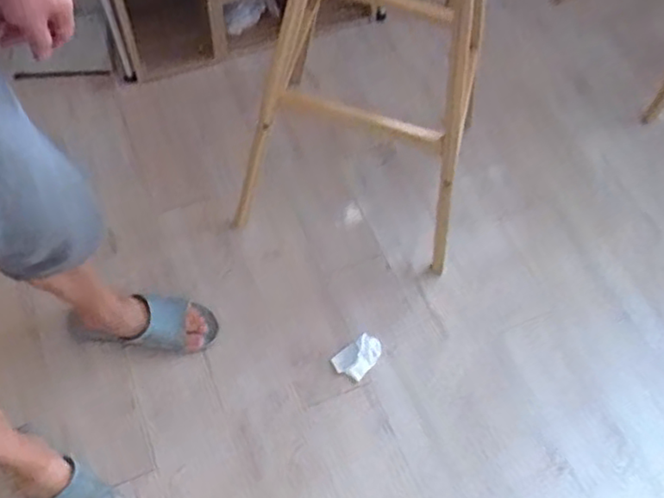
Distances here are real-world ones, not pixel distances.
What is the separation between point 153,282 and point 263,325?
0.254 metres

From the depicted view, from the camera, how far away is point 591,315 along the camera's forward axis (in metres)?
1.433

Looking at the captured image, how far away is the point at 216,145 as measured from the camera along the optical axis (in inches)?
62.34

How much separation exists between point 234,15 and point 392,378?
3.485 feet

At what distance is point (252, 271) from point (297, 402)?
30.8 centimetres

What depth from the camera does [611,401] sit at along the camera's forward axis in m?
1.333

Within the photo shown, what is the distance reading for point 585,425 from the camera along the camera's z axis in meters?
1.291

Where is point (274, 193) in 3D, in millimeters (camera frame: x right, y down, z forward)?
(-135, -131, 1508)

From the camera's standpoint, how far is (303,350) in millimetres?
1327

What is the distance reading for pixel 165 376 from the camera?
1.277m

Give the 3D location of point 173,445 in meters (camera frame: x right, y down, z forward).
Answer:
(-0.302, 0.374, 1.221)

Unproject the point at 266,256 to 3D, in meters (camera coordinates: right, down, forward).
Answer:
(-0.145, 0.016, 1.426)

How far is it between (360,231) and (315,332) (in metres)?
0.277

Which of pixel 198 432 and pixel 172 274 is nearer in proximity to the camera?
pixel 198 432

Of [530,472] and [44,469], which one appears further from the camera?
[530,472]

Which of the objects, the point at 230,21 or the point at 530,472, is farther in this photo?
the point at 230,21

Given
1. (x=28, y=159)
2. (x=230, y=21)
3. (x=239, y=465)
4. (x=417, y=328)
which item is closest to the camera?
(x=28, y=159)

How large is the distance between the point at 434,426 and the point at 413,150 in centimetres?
66.2

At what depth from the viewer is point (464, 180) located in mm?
1559

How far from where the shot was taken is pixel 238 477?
47.25 inches

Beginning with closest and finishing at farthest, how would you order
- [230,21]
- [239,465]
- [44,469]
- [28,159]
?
[28,159] < [44,469] < [239,465] < [230,21]

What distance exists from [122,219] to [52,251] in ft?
1.897

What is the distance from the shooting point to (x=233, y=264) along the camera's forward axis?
1411mm
